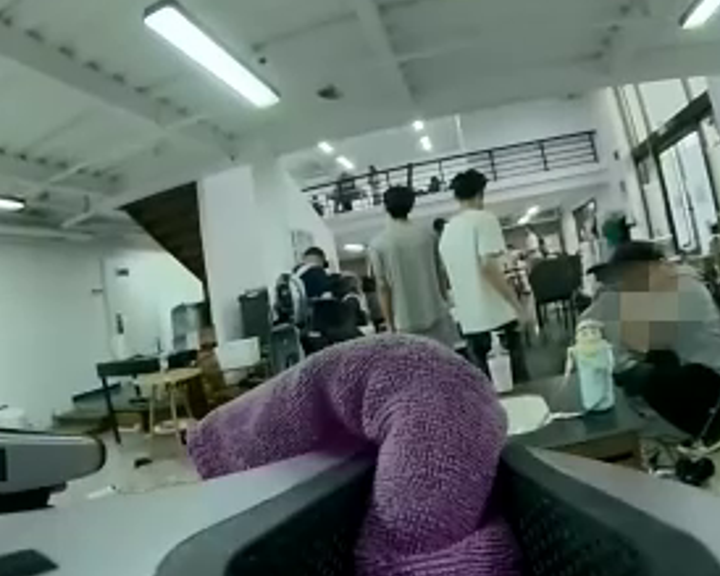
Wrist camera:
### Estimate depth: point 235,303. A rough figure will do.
That's 427 cm.

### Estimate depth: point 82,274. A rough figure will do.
That's 505 cm.

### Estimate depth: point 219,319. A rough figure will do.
That's 434 cm.

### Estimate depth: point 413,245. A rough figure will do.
That's 245 cm.

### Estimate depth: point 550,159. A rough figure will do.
That's 414 cm.

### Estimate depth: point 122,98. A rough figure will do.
That's 260 cm.

